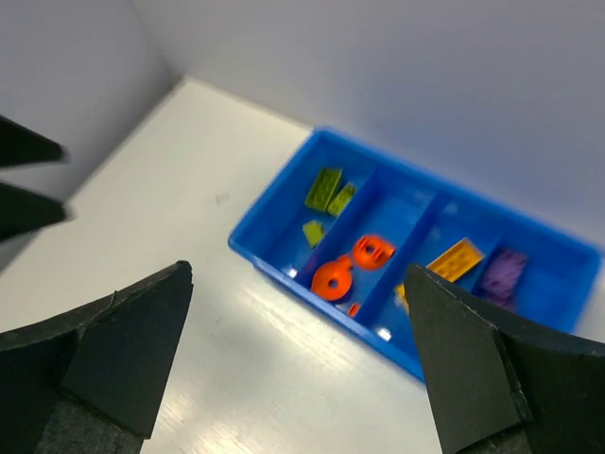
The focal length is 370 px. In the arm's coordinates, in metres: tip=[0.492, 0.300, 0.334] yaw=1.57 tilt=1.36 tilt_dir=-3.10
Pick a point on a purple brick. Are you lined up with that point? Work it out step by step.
Purple brick: pixel (501, 278)
Going straight down, the gripper lands at: (362, 366)
Error right in the picture ≈ 0.162 m
Error up in the picture ≈ 0.086 m
Picture right, in the arm's axes = (cos(yaw), sin(yaw)) = (cos(1.57), sin(1.57)) = (0.001, 1.000)
Picture up, in the arm's axes = (-sin(yaw), cos(yaw)) = (-1.000, 0.001)
Move = error right × picture right + error up × picture up = 0.162 × (0.001, 1.000) + 0.086 × (-1.000, 0.001) = (-0.086, 0.162) m
New position = tip + move = (0.492, 0.300) + (-0.086, 0.162) = (0.406, 0.462) m
Length of the move = √((-0.086)² + 0.162²) = 0.183 m
Lined up (within 0.02 m)? 0.183 ≥ 0.02, so no
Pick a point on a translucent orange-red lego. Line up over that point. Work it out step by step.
Translucent orange-red lego: pixel (372, 251)
Going straight down, the gripper lands at: (362, 366)
Error right in the picture ≈ 0.022 m
Error up in the picture ≈ 0.142 m
Picture right, in the arm's axes = (cos(yaw), sin(yaw)) = (cos(1.57), sin(1.57)) = (0.001, 1.000)
Picture up, in the arm's axes = (-sin(yaw), cos(yaw)) = (-1.000, 0.001)
Move = error right × picture right + error up × picture up = 0.022 × (0.001, 1.000) + 0.142 × (-1.000, 0.001) = (-0.142, 0.022) m
New position = tip + move = (0.492, 0.300) + (-0.142, 0.022) = (0.350, 0.322) m
Length of the move = √((-0.142)² + 0.022²) = 0.144 m
Lined up before the move (within 0.02 m)? 0.144 ≥ 0.02, so no
